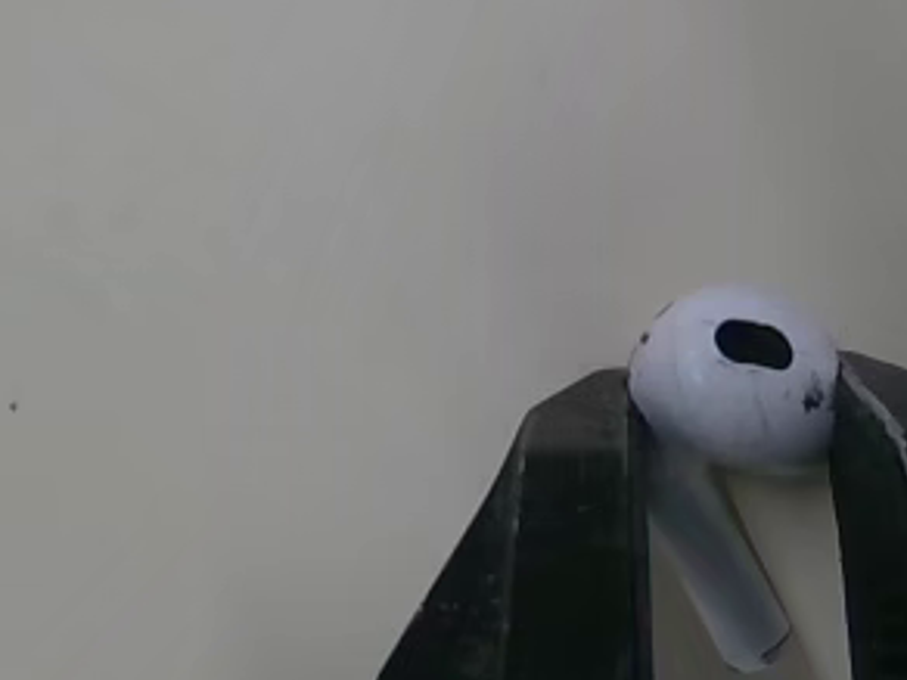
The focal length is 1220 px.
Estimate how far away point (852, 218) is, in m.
0.106
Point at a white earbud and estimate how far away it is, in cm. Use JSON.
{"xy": [734, 371], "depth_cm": 9.1}
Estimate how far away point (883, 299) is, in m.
0.105
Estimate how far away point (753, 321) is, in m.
0.094
